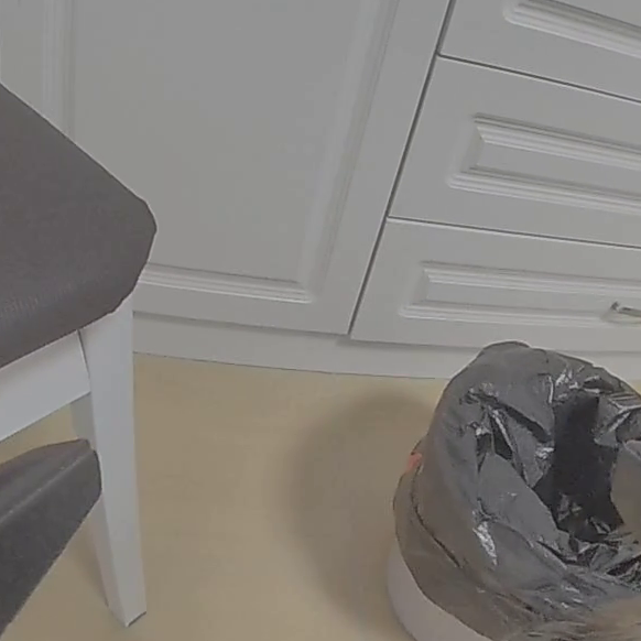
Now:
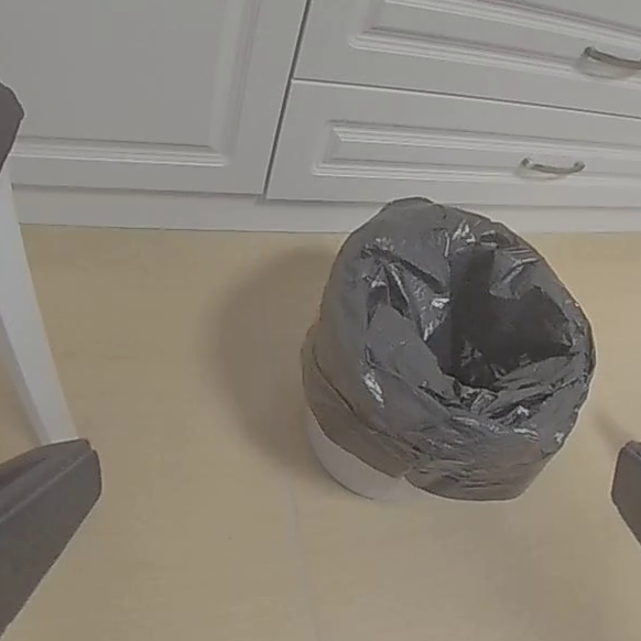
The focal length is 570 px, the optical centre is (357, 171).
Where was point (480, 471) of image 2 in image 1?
[596, 634]
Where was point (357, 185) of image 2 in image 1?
[444, 328]
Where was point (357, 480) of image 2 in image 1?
out of view
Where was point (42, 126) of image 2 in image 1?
hidden
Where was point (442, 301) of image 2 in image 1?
[546, 450]
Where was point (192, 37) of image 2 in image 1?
[291, 172]
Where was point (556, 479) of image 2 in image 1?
out of view
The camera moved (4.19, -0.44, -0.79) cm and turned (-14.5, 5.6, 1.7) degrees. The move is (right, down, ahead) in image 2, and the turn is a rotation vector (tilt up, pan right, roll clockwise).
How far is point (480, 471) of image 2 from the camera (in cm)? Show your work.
In image 1: (596, 634)
Lens distortion: too large to triangulate
Estimated depth ≈ 38.5 cm
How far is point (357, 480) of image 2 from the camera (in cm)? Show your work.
In image 1: out of view, so can't triangulate
Estimated depth ≈ 52.7 cm
